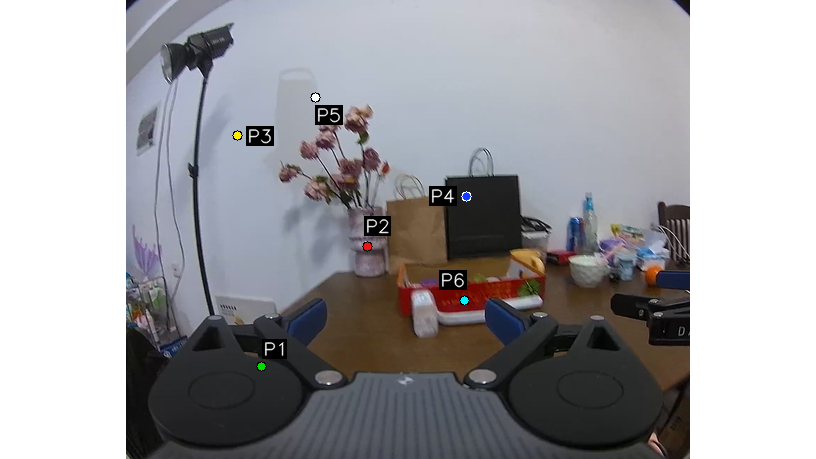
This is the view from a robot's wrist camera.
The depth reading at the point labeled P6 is 53.4 cm.
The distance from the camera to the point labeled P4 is 85.4 cm.
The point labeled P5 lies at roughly 97.1 cm from the camera.
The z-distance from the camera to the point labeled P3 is 102.6 cm.
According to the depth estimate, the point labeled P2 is 88.8 cm from the camera.
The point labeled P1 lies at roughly 5.8 cm from the camera.
